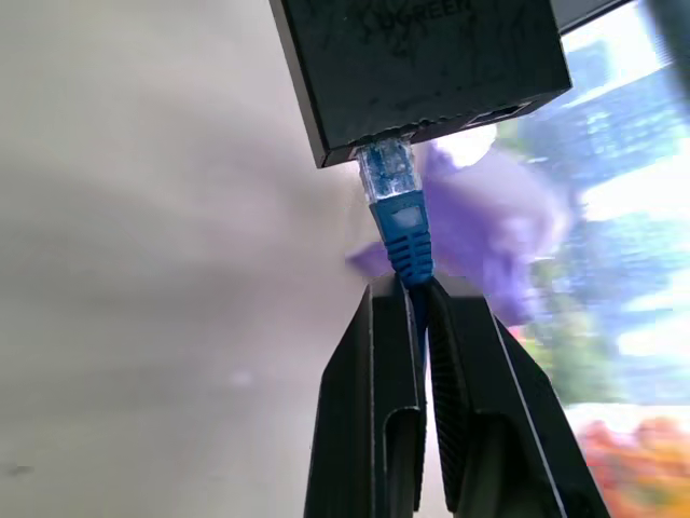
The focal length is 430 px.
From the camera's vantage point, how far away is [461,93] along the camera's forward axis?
0.08m

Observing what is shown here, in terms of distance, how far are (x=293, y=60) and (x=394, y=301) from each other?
48 millimetres

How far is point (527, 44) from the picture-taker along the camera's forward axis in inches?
2.99

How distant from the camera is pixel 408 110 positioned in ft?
0.24

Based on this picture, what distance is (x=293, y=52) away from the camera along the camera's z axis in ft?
0.25

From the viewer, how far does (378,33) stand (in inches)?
2.86

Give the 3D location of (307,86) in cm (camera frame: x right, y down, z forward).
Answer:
(-0.6, -3.0, 7.4)

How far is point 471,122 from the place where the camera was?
3.26 inches

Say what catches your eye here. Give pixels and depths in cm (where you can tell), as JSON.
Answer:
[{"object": "small black box", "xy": [415, 65], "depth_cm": 7.4}, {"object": "blue Ethernet cable", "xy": [406, 241]}]

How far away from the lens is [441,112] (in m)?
0.08

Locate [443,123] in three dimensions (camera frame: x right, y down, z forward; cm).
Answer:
(1.9, -2.5, 7.9)

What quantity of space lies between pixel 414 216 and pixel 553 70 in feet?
0.12

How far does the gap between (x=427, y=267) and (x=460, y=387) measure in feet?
0.10

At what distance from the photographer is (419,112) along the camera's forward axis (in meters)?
0.07
